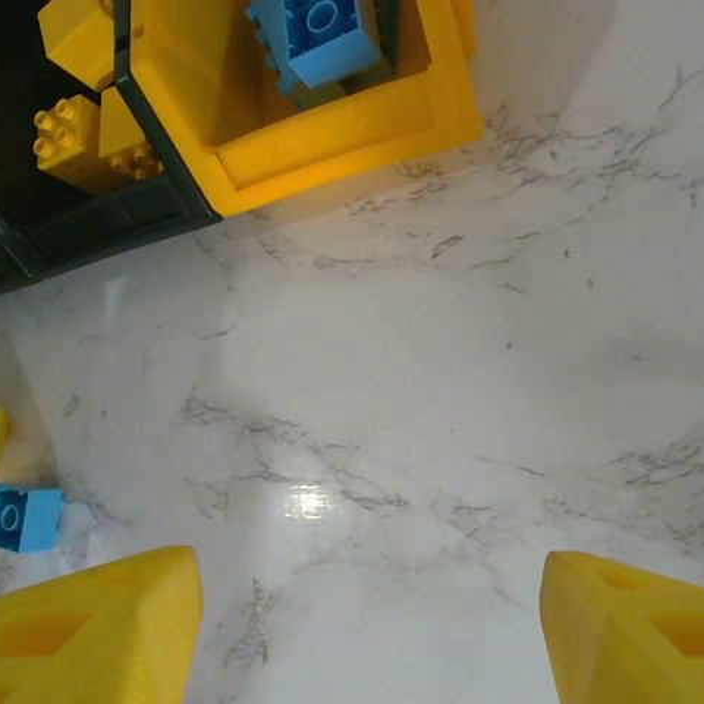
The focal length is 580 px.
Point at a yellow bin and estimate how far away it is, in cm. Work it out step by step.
Location: (253, 153)
Edge pixels: (153, 107), (475, 107)
Size in the image = 475 - 153 = 322 px
Physical size ≈ 12.6 cm
Distance = focal length × physical size / size in the image = 580 × 12.6 / 322 = 22.7 cm
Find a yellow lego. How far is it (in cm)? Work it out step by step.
Location: (66, 145)
Edge pixels: (38, 167), (99, 138)
Size in the image = √((99 - 38)² + (167 - 138)²) = 68 px
Physical size ≈ 3.6 cm
Distance = focal length × physical size / size in the image = 580 × 3.6 / 68 = 30.7 cm
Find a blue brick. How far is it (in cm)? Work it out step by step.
Location: (21, 524)
Edge pixels: (18, 552), (27, 487)
Size in the image = √((27 - 18)² + (552 - 487)²) = 66 px
Physical size ≈ 3.2 cm
Distance = focal length × physical size / size in the image = 580 × 3.2 / 66 = 28.1 cm
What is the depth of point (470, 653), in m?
0.21
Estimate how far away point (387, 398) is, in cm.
24.0
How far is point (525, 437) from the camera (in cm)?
21.4
